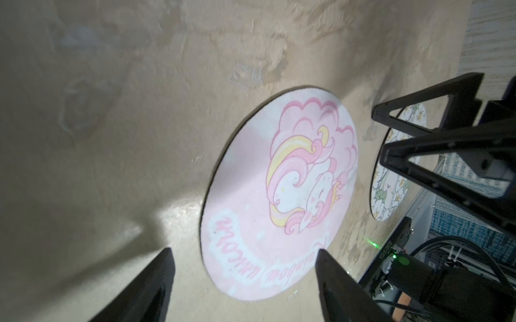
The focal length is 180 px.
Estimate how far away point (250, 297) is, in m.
0.153
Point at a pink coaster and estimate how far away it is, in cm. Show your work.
Pixel: (280, 193)
Edge pixels: (232, 296), (327, 92)
Apparent size = sqrt((327 - 232)^2 + (296 - 92)^2) = 225 px
Physical size: about 17.0 cm
Depth = focal length * physical size / apparent size = 180 * 17.0 / 225 = 13.6 cm
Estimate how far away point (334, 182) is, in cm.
18.4
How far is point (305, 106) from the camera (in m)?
0.135
